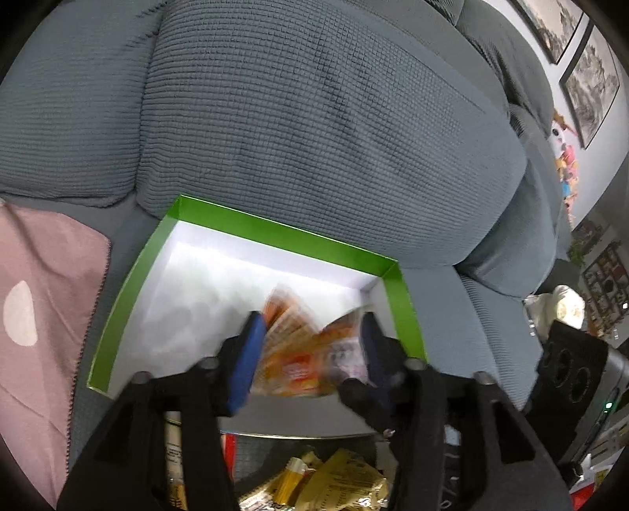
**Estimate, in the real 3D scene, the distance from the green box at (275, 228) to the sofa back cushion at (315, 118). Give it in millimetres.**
123mm

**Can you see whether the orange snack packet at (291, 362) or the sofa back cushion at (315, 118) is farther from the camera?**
the sofa back cushion

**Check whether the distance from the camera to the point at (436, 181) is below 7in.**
no

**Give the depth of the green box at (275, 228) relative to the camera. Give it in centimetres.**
24.8cm

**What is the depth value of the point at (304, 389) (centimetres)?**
10.8cm

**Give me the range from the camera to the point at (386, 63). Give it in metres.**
0.195m

